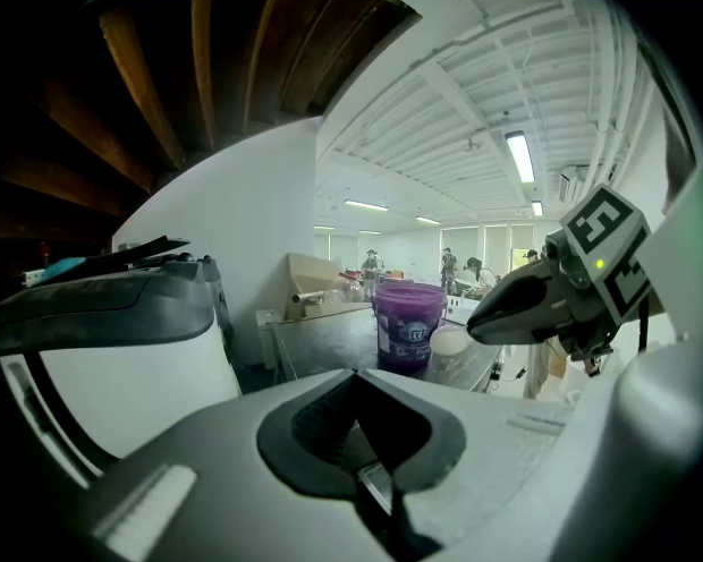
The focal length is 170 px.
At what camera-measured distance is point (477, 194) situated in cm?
294.0

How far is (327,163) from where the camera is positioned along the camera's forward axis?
6.837 feet

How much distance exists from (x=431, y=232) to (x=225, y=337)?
223.67 inches

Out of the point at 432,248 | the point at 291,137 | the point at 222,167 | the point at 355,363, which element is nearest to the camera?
the point at 355,363

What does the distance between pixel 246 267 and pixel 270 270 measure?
0.196 m

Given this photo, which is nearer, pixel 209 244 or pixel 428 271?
pixel 209 244

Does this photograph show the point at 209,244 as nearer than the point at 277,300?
Yes

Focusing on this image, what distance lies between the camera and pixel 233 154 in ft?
3.309

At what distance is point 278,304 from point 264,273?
295 millimetres

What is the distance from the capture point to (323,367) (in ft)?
1.104

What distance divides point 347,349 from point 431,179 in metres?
3.406

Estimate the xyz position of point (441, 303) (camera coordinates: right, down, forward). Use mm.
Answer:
(178, 43, 313)

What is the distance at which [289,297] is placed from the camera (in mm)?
1254

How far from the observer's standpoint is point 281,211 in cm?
134.8

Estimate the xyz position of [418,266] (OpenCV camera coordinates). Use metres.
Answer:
(2.155, -0.458, 5.259)

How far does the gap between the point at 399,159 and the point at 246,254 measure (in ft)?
7.950

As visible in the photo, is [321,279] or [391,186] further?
[391,186]

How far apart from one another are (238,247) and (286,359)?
1.197m

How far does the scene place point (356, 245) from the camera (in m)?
5.599

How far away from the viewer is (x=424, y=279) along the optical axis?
5.123m

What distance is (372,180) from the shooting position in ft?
9.598

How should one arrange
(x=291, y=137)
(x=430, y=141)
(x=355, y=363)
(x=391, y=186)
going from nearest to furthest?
(x=355, y=363), (x=291, y=137), (x=430, y=141), (x=391, y=186)

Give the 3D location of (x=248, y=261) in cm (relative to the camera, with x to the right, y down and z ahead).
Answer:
(-82.2, -16.2, 125.4)
